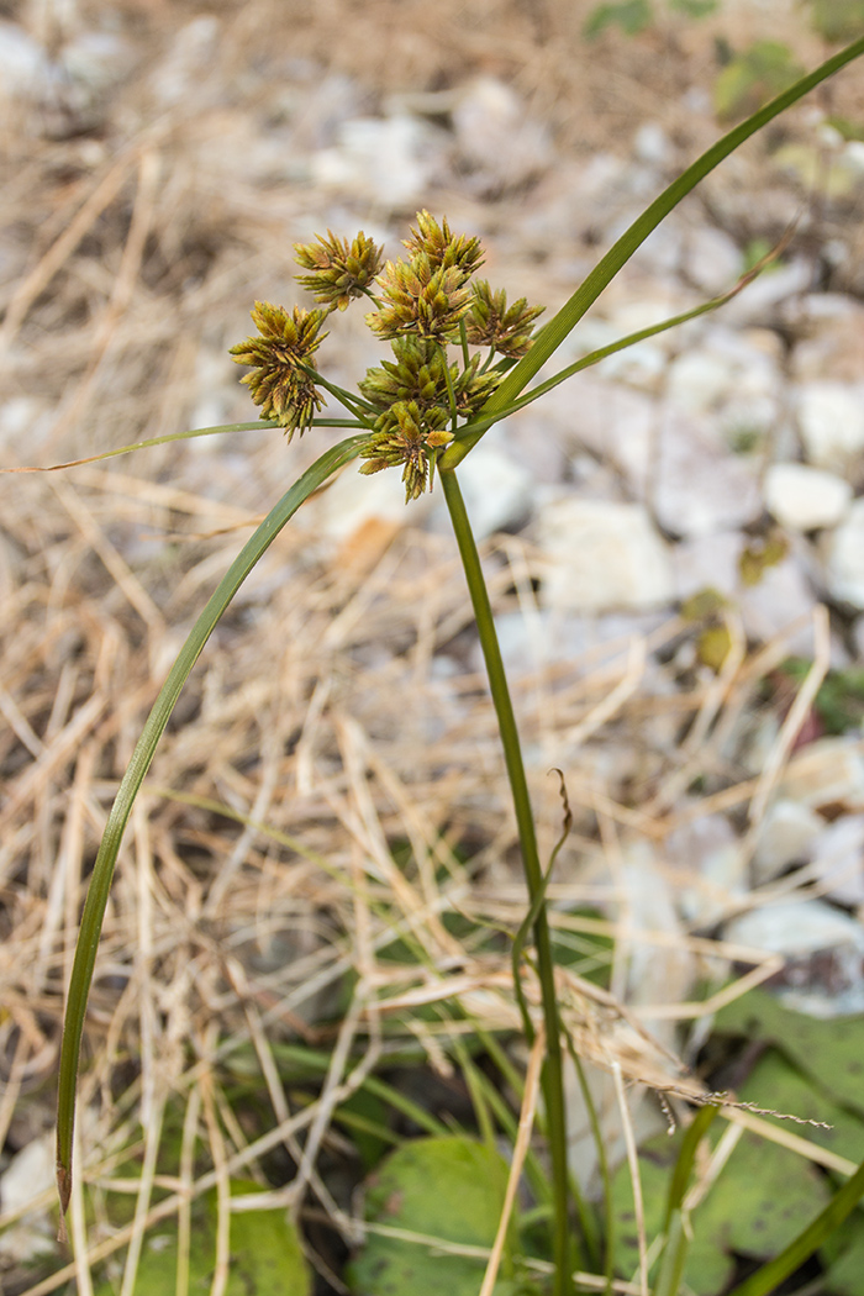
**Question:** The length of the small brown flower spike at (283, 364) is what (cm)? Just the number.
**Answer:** 2.6

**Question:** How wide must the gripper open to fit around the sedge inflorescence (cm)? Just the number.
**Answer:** 6.1

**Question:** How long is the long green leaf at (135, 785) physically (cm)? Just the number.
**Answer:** 15.1

